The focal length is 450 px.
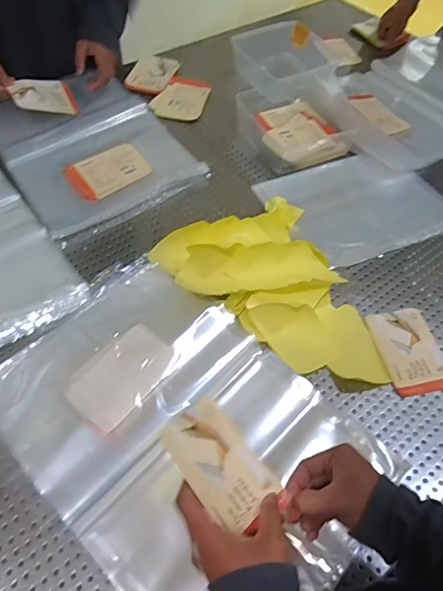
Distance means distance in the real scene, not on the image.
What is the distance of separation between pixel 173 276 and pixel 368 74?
2.287 feet

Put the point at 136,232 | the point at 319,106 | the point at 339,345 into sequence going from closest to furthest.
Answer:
1. the point at 339,345
2. the point at 136,232
3. the point at 319,106

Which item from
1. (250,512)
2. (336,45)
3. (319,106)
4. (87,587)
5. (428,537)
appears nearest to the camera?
(428,537)

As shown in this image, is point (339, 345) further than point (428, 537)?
Yes

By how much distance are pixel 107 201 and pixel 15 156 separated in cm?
21.0

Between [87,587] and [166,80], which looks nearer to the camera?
[87,587]

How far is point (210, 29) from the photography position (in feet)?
7.359

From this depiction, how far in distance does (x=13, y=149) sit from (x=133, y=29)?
4.596ft

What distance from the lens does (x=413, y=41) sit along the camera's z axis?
1082 millimetres

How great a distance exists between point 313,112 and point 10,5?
64.0 centimetres

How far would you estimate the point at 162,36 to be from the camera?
6.752ft

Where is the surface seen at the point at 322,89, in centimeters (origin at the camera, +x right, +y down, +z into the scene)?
(20.6, -41.8, 91.4)

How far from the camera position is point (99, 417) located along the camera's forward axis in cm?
54.3

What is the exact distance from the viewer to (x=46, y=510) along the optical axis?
20.21 inches

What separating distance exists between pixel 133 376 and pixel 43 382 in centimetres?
11.5

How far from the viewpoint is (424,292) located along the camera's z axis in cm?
71.2

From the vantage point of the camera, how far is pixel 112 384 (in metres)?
0.560

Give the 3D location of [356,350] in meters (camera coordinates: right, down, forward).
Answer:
(0.191, 0.078, 0.636)

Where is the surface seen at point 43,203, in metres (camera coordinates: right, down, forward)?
(-0.306, -0.158, 0.773)

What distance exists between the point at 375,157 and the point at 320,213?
0.677 feet

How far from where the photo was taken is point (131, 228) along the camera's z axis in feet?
2.499

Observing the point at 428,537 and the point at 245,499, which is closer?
the point at 428,537

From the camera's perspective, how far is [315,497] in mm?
406
